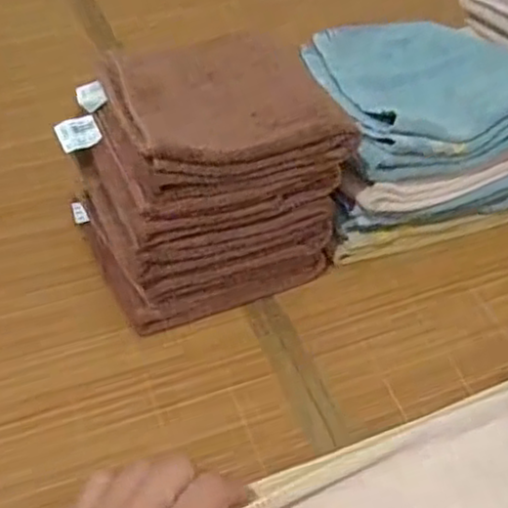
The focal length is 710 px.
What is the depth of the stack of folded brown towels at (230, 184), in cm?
50.4
